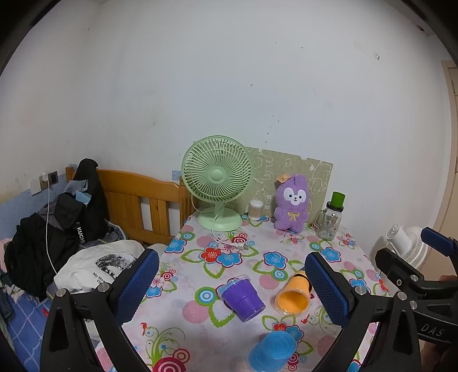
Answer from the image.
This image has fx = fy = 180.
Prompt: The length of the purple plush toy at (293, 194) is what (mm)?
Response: 208 millimeters

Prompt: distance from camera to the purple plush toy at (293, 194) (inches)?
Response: 25.1 inches

